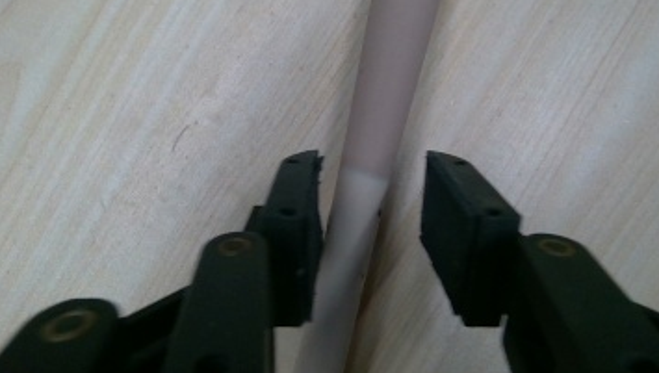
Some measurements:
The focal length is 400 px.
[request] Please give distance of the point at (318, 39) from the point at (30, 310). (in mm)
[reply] Straight line: 126 mm.
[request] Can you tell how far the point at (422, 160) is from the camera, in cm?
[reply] That's 12.8 cm.
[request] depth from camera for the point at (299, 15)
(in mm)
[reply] Its depth is about 132 mm.
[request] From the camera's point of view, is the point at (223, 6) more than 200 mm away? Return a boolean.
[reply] False
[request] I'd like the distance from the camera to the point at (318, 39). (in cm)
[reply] Roughly 13.2 cm.
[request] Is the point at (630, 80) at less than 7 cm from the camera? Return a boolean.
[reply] False
